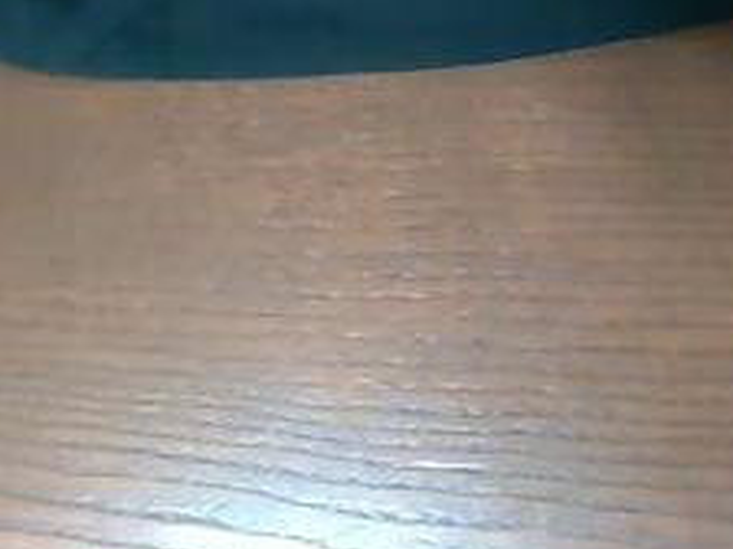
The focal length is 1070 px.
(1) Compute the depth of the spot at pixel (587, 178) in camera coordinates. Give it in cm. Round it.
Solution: It's 25 cm away.
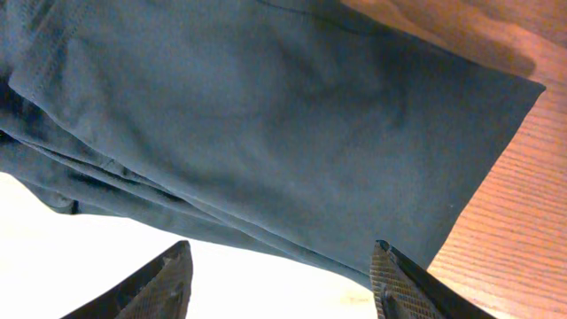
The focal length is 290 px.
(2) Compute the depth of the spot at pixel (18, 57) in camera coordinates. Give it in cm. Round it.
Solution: It's 17 cm away.
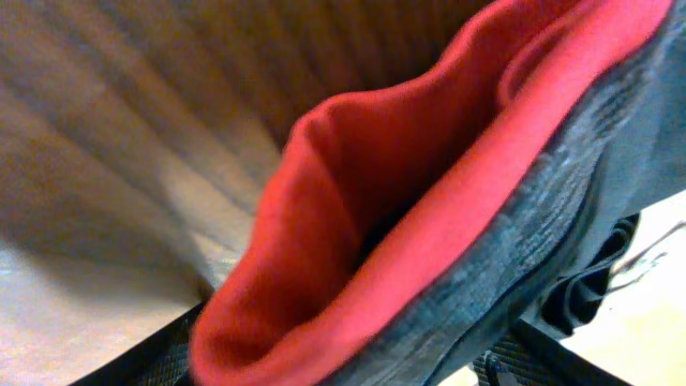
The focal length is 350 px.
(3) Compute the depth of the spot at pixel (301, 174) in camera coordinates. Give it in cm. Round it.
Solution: It's 7 cm away.
